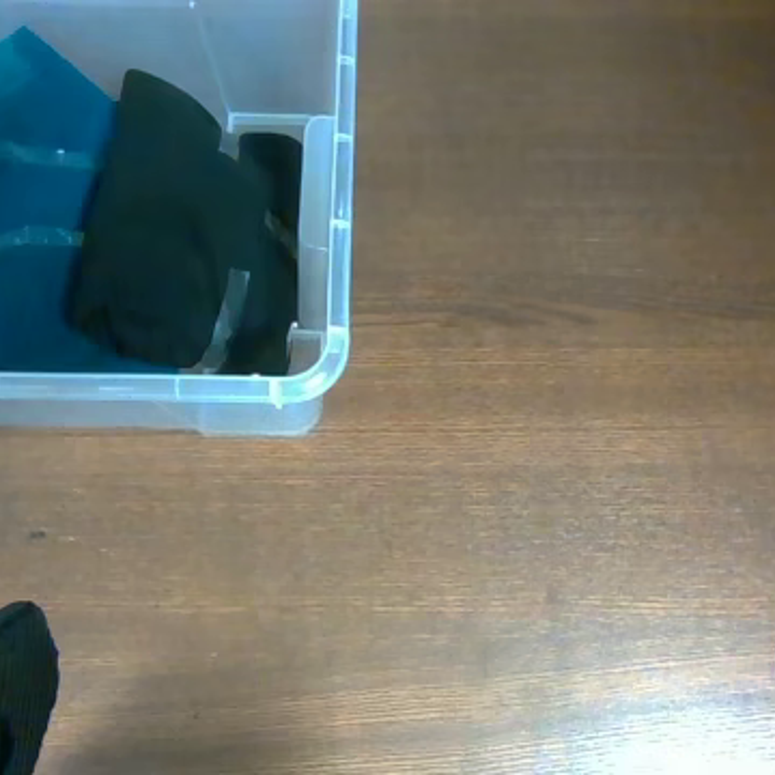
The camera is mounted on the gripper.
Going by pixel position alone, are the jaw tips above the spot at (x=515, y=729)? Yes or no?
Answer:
Yes.
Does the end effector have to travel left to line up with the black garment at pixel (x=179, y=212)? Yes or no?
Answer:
yes
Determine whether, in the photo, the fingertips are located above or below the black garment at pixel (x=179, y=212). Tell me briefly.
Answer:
The fingertips appear below the black garment at pixel (x=179, y=212) in the photo.
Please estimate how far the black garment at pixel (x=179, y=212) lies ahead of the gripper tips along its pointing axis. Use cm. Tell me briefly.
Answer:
30.0 cm more.
